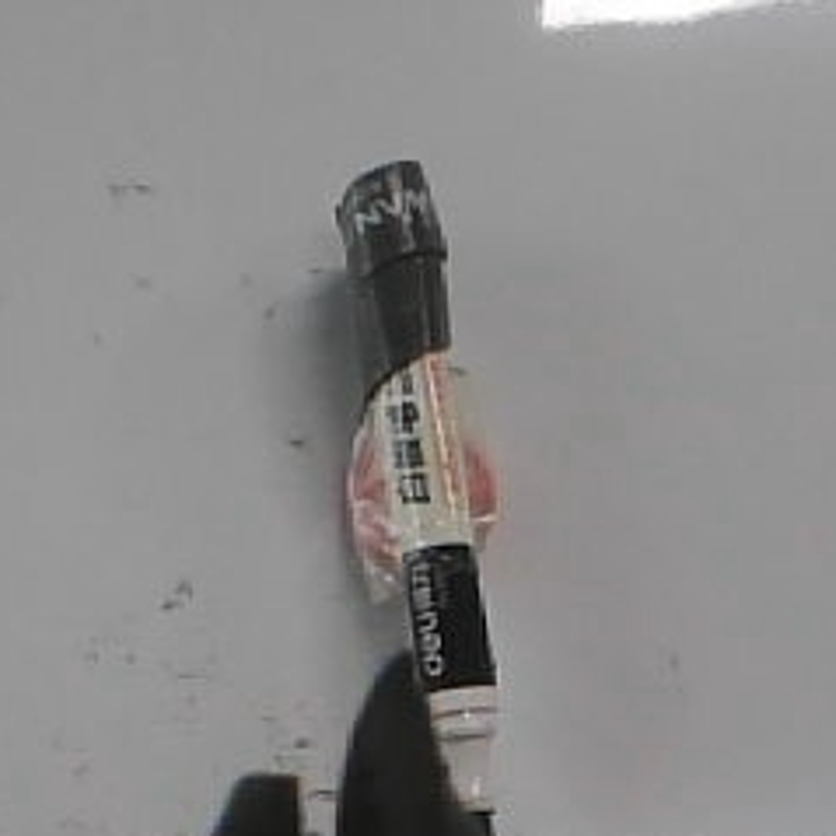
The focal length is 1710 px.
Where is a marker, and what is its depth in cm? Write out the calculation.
Pixel: (421, 484)
Edges: (351, 497), (491, 490)
Span in the image = sqrt((491 - 351)**2 + (497 - 490)**2) = 140 px
Physical span ~ 2.9 cm
Distance from the camera = focal length * physical span / span in the image = 1710 * 2.9 / 140 = 35.4 cm
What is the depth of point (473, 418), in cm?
36.0
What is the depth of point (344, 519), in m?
0.355
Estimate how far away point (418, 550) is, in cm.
32.6
